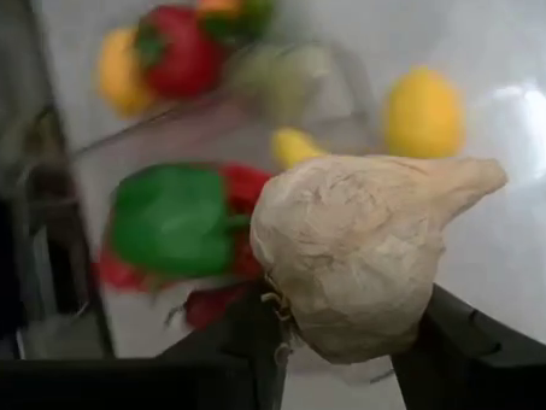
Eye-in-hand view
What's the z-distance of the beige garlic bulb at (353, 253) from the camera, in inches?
3.0 in

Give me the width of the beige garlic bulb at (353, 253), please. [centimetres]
3.9 cm

